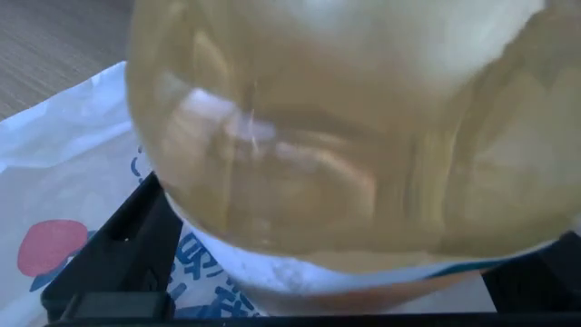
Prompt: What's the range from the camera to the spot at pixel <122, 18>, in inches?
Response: 8.2

